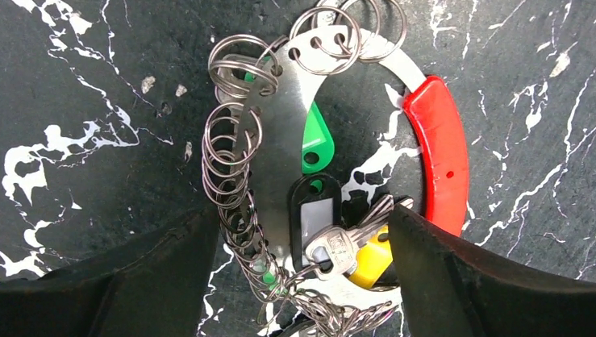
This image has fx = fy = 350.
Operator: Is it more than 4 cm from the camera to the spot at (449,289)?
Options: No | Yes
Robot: Yes
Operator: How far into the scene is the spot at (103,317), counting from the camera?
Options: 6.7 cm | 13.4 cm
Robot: 6.7 cm
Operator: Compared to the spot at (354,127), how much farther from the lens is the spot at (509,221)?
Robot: 2.3 cm
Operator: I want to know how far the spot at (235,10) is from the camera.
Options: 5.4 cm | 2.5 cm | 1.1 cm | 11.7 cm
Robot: 11.7 cm
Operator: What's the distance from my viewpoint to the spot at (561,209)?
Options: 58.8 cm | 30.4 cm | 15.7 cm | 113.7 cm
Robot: 15.7 cm
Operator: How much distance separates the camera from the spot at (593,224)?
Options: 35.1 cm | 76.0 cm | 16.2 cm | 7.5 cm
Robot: 16.2 cm
